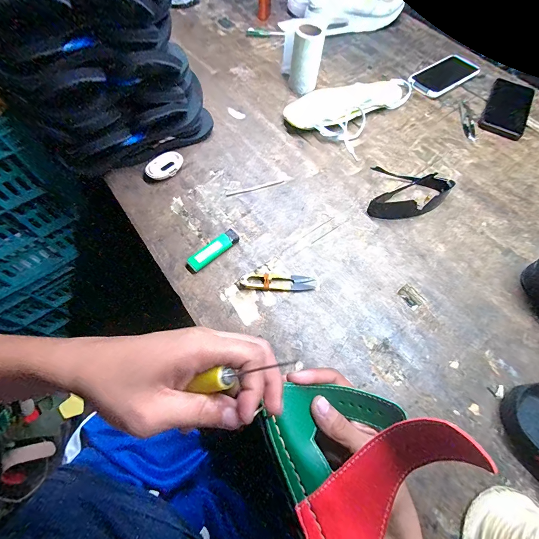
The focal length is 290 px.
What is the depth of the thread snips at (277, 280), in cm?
39.9
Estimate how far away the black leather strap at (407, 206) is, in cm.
46.7
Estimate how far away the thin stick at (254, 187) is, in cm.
47.9
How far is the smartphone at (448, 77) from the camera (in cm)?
62.3
